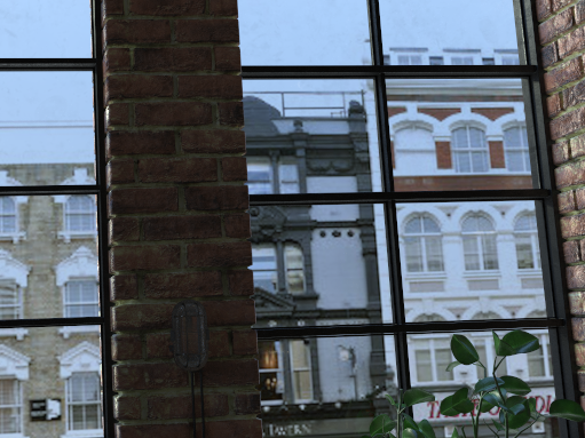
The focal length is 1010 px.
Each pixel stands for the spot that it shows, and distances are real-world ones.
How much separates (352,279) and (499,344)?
1.54ft

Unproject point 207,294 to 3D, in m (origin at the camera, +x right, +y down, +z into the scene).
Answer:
(-0.19, 0.17, 2.27)

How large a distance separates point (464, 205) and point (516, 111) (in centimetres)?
31

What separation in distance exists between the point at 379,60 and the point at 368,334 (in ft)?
2.39

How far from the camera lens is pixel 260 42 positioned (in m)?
2.70

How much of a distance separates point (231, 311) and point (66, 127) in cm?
59

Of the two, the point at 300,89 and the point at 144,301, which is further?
the point at 300,89

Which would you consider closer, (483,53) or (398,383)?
(398,383)

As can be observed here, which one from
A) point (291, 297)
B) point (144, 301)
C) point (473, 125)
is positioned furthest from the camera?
point (473, 125)

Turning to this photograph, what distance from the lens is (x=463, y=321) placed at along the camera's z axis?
275 cm

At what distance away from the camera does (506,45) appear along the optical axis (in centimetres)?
289

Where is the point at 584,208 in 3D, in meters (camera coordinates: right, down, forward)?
(0.73, -0.03, 2.71)

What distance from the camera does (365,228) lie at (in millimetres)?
2708

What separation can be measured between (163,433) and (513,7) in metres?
1.55

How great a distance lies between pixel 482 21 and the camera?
288 centimetres

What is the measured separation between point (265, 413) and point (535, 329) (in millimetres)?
759

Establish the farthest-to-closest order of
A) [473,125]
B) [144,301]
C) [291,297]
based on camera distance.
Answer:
[473,125], [291,297], [144,301]

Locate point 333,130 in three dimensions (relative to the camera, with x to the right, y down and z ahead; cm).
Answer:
(11, -23, 272)

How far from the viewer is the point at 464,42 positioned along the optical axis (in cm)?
286

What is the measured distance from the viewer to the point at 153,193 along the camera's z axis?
227 centimetres

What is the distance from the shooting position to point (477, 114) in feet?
9.31

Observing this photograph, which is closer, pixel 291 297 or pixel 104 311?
pixel 104 311

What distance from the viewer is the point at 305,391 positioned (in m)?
2.60
